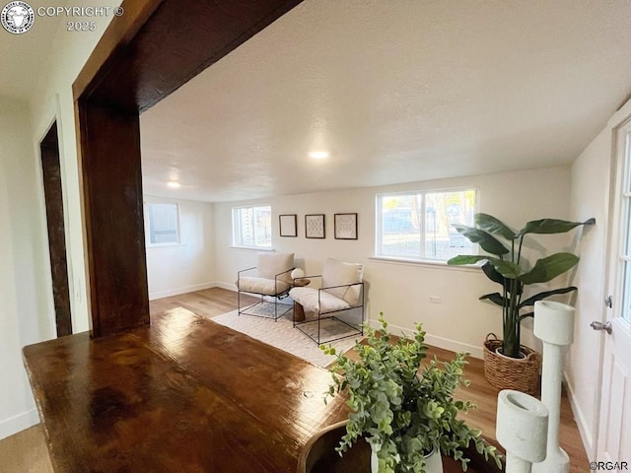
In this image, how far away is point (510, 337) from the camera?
2.35 meters

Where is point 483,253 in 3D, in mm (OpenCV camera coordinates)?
(1791, 184, 2949)

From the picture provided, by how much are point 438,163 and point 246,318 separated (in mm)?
3339

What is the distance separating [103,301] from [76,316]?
0.49 m

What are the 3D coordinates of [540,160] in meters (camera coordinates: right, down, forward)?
(1.85, -0.63, 2.27)

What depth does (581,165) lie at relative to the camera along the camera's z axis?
206 centimetres

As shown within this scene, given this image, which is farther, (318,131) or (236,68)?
(318,131)

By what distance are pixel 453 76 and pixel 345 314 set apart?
3406 millimetres

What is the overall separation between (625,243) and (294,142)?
6.19ft

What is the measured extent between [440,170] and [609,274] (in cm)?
155

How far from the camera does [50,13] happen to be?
3.48 feet

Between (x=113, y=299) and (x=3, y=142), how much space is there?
5.44 feet

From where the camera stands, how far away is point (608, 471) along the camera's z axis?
1.35m

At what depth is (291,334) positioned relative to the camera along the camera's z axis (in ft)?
11.8

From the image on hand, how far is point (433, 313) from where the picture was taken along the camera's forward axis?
3.19 m

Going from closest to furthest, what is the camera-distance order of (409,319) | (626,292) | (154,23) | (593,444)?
(154,23) < (626,292) < (593,444) < (409,319)

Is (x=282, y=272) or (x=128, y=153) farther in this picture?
(x=282, y=272)

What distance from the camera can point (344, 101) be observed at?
4.22ft

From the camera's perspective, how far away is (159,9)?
1.69ft

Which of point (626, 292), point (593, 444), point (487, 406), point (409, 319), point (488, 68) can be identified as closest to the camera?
point (488, 68)

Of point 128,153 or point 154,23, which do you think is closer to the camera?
point 154,23

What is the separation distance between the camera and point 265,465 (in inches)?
19.1

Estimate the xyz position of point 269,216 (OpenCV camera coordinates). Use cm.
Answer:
(-88, -39, 529)
